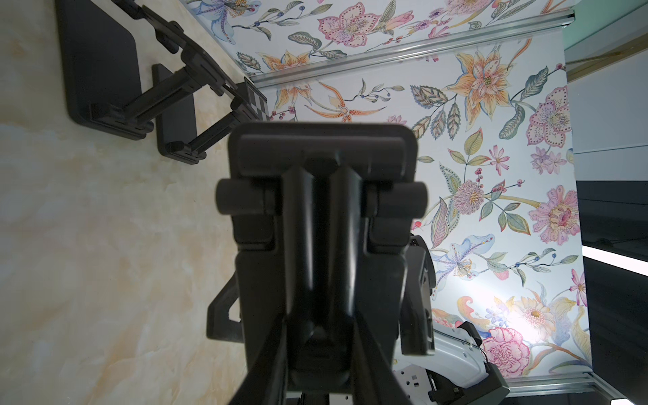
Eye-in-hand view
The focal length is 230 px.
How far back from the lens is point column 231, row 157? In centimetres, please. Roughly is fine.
7 centimetres
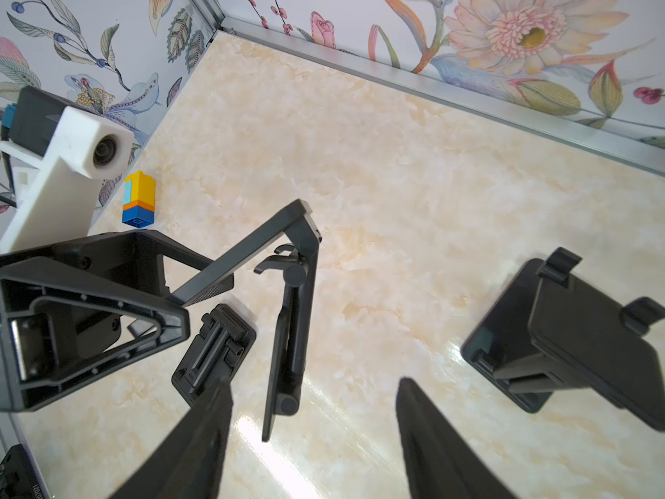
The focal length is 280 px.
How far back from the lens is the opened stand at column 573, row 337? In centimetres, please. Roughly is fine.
18 centimetres
